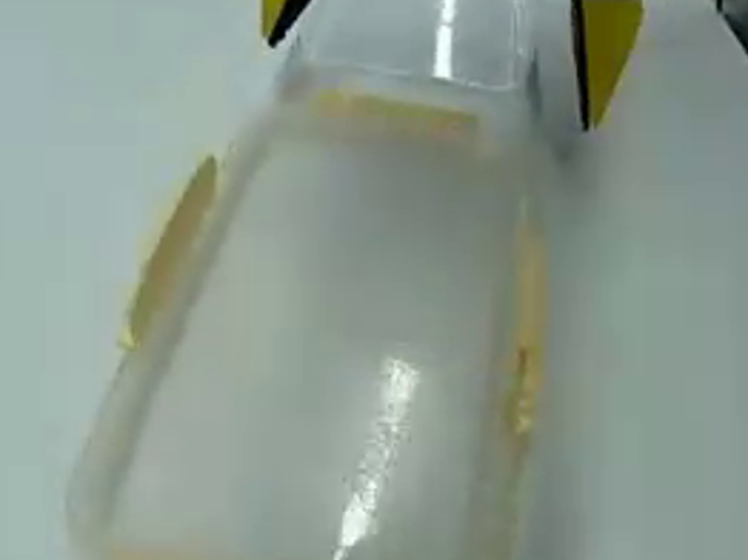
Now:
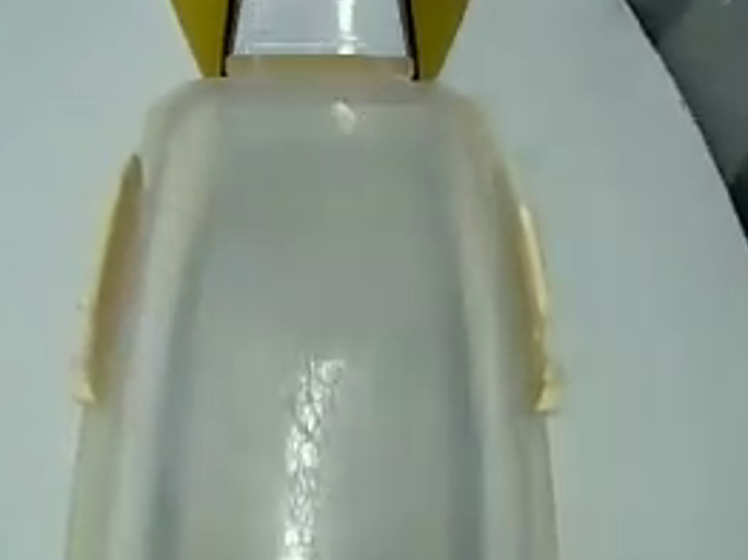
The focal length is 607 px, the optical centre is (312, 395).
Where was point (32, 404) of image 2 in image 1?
[30, 306]
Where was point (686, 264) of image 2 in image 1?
out of view
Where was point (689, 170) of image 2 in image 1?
out of view
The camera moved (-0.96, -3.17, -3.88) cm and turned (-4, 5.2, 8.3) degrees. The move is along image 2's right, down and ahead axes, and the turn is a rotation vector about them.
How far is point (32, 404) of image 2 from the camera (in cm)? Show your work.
Match in image 1: (30, 306)
Lens distortion: too large to triangulate
Depth by eye ≈ 22.0 cm
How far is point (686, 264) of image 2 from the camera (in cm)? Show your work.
Match in image 1: out of view, so can't triangulate
Depth by eye ≈ 24.3 cm
